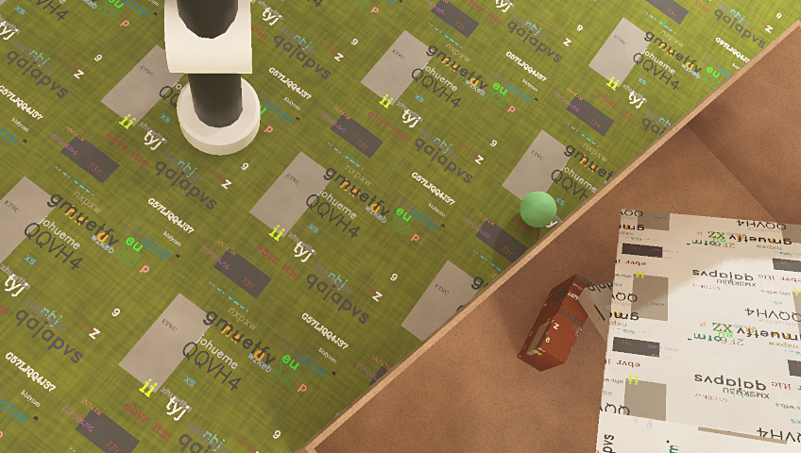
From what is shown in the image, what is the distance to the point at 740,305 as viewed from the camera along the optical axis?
0.68m

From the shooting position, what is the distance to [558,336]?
762 mm

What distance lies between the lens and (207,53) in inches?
25.90

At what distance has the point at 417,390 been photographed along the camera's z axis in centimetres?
79.5

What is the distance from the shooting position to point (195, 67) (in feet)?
2.19

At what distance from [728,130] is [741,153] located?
0.03 metres

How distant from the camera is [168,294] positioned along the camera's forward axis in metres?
0.78

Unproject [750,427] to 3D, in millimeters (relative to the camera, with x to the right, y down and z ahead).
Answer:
(258, 148, 576)

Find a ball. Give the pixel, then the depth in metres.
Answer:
(537, 209), 0.839 metres

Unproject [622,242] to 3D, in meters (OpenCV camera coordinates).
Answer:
(0.219, 0.015, 0.770)

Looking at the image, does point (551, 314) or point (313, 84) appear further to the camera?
point (313, 84)

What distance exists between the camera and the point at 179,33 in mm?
647

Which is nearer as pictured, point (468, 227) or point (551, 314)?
point (551, 314)

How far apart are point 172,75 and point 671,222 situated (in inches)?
21.72

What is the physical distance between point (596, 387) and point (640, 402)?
0.749ft

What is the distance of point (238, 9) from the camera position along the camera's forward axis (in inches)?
25.90

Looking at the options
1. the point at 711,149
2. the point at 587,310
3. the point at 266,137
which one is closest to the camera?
the point at 587,310

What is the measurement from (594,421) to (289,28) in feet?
1.80
